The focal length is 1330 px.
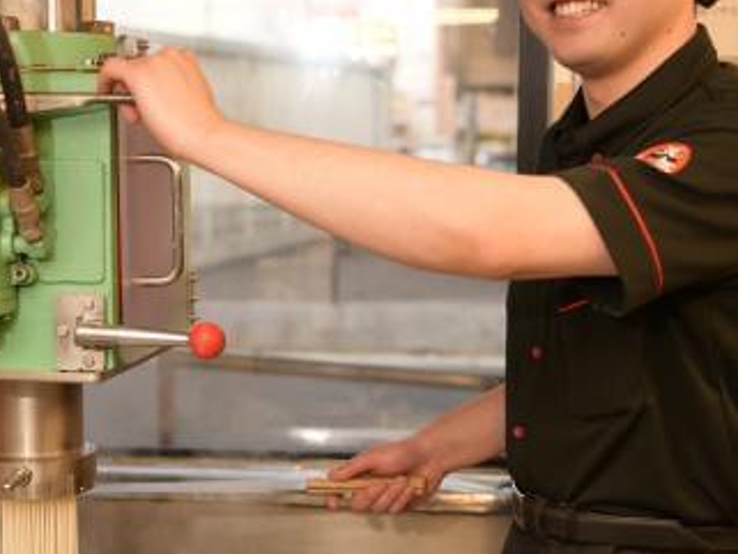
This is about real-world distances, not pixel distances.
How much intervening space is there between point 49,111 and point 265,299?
1767 mm

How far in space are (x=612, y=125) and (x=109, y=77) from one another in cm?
75

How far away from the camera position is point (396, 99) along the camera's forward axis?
2884 mm

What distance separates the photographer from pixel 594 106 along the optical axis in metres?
1.91

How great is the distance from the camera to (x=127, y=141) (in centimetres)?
137

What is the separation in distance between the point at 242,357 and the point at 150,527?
601 mm

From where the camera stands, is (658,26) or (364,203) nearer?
(364,203)

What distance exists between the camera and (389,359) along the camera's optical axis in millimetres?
2955

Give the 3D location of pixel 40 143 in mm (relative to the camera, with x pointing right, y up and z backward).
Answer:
(-332, 135, -1324)

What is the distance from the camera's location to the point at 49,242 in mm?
1322

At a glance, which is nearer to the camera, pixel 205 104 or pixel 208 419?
pixel 205 104

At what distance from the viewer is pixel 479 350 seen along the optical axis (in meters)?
2.95

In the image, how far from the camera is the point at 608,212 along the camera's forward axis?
55.7 inches

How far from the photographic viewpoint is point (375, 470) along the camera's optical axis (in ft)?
6.93

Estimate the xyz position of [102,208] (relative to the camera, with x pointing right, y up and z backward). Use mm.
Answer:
(-268, 70, -1321)

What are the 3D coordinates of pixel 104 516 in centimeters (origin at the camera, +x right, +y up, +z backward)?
(-50, -45, -245)

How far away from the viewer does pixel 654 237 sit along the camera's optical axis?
1.44 meters

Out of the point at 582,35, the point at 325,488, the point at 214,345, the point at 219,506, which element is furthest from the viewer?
the point at 219,506

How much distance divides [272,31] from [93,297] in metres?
1.57

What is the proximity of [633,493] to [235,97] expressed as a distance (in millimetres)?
1434

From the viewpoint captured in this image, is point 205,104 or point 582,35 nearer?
point 205,104

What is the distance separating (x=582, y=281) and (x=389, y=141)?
1.43 metres

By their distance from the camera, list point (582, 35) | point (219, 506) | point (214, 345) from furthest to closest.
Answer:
1. point (219, 506)
2. point (582, 35)
3. point (214, 345)
